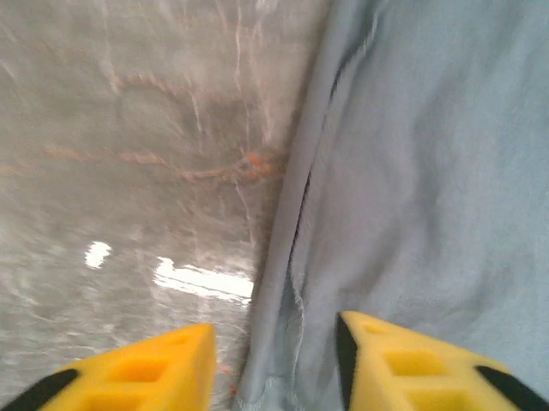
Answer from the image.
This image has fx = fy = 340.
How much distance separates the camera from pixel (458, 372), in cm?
6.1 cm
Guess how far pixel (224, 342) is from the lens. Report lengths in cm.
14.3 cm
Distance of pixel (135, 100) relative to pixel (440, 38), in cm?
11.4 cm
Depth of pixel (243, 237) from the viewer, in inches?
5.3 in
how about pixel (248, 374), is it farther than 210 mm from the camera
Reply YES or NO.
NO
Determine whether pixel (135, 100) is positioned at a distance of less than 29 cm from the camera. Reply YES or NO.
YES
